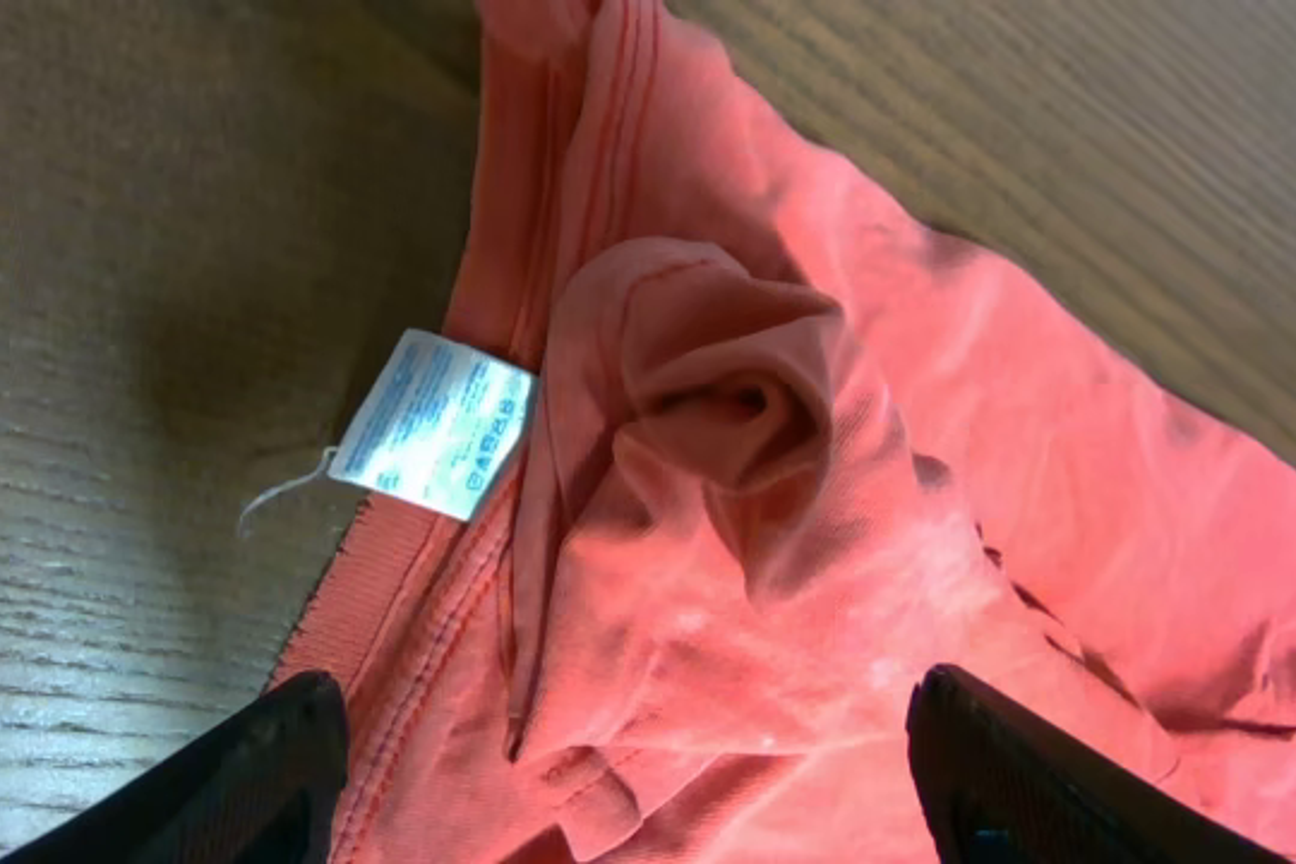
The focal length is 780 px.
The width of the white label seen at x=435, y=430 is 2.8 cm.
